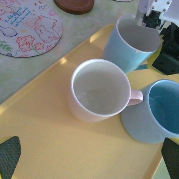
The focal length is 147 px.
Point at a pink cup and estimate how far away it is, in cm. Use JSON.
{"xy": [98, 90], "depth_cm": 26.6}
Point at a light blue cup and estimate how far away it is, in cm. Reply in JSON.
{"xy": [128, 49], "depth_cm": 22.4}
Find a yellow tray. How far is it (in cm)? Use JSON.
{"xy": [44, 138], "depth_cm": 24.3}
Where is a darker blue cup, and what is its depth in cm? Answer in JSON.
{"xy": [163, 112], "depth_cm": 30.5}
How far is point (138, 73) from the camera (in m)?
0.341
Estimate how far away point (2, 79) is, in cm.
26.6
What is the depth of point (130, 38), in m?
0.268
